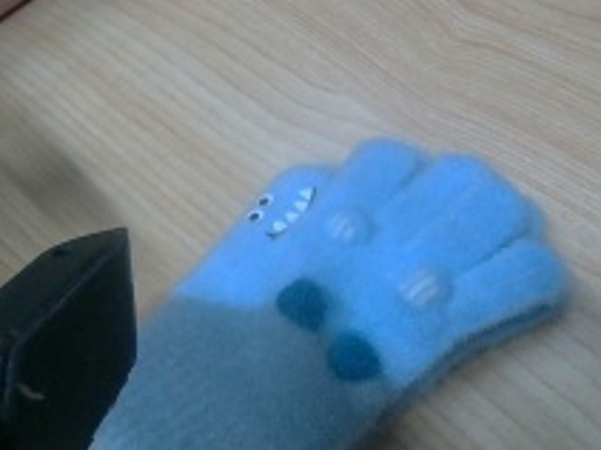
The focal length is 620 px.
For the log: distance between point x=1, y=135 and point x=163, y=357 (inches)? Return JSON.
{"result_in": 5.6}

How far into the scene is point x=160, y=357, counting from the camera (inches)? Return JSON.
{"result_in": 6.1}

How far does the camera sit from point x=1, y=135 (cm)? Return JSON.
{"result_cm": 24.8}

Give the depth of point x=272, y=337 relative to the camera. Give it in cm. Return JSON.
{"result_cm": 16.1}

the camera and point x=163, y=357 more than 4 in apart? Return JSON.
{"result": true}

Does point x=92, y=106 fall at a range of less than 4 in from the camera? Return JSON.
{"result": false}

